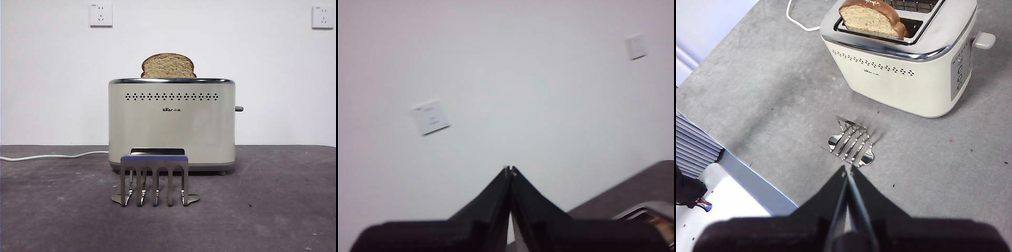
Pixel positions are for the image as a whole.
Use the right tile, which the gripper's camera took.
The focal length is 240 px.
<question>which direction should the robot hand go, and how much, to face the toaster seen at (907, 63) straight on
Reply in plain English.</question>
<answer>3.3 inches right and 1.2 inches up, roughly.</answer>
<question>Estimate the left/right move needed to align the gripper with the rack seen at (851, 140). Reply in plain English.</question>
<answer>0.3 inches right or so.</answer>
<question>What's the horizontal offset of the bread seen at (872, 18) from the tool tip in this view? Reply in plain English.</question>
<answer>Close to 1.4 inches right.</answer>
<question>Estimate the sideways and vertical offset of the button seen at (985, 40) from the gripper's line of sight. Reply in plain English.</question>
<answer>Shift 7.9 inches right and 2.5 inches up.</answer>
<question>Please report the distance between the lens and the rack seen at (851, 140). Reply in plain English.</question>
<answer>19.8 inches, roughly.</answer>
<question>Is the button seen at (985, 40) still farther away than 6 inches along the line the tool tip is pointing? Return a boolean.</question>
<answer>true</answer>
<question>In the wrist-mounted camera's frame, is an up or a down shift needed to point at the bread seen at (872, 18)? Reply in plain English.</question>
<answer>Nudge it up.</answer>
